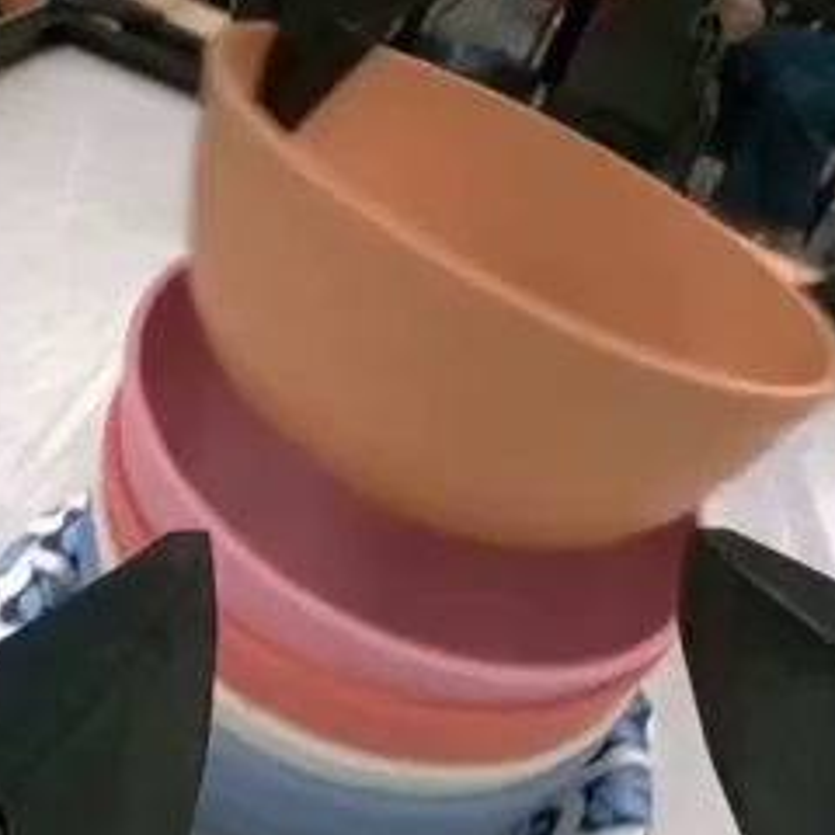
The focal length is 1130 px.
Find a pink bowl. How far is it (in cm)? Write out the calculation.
Pixel: (454, 621)
Edge pixels: (120, 399), (651, 667)
Apparent span = sqrt((651 - 120)**2 + (667 - 399)**2) = 595 px
Physical span ~ 12.5 cm
Distance from the camera = focal length * physical span / apparent span = 1130 * 12.5 / 595 = 23.7 cm
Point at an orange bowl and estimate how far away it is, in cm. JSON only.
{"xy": [530, 349], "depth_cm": 17.9}
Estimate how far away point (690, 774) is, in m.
0.410
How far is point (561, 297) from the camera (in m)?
0.288
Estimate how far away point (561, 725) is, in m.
0.237
